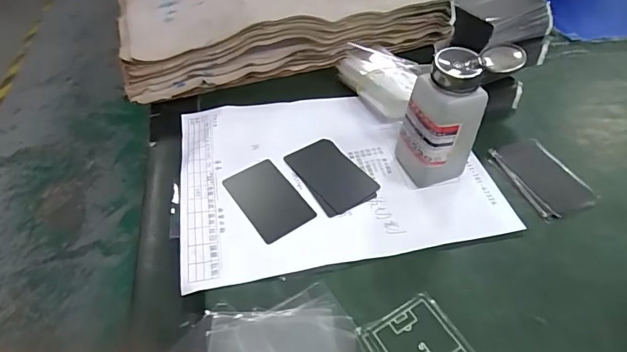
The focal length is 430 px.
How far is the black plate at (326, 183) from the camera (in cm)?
42.9
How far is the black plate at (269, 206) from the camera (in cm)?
40.6
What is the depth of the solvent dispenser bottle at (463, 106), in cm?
39.0
